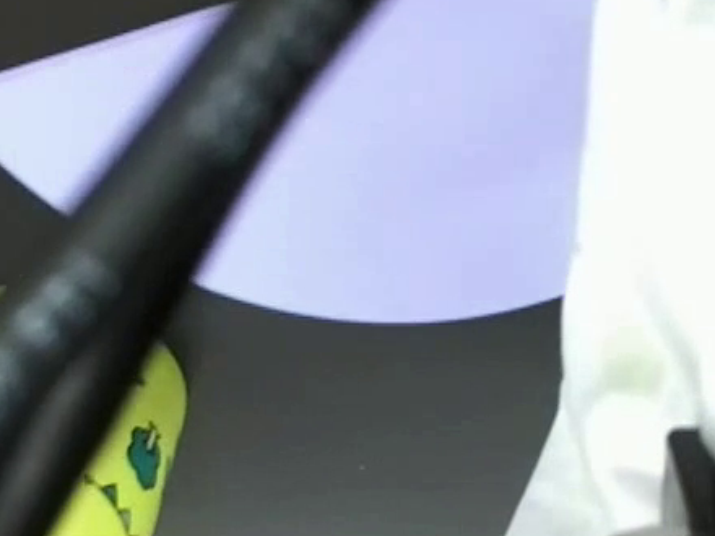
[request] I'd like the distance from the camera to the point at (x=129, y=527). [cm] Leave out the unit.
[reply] 35.1
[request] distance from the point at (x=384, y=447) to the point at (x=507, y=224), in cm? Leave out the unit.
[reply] 11.0
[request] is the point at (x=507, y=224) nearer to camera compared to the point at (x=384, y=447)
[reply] yes
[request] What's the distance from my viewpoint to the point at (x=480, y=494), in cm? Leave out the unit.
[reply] 43.4
